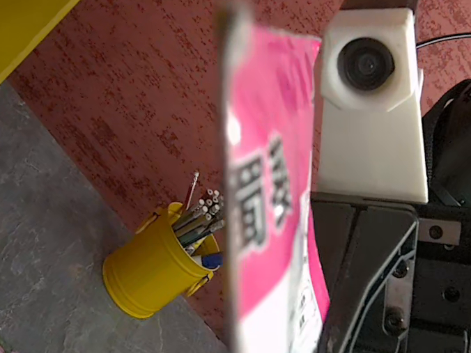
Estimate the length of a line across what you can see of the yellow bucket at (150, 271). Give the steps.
Actual span ≈ 8.8 cm
Edges: (136, 232), (172, 299)
Span in the image = √((172 − 136)² + (299 − 232)²) = 76 px
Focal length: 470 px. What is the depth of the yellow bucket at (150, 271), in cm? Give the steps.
Distance from the camera = focal length × actual span / span in the image = 470 × 8.8 / 76 = 54.4 cm
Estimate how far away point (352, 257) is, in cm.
17.7
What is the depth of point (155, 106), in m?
0.691
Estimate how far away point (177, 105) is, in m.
0.687
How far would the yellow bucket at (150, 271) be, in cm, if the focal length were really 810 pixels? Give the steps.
Distance from the camera = focal length × actual span / span in the image = 810 × 8.8 / 76 = 93.8 cm
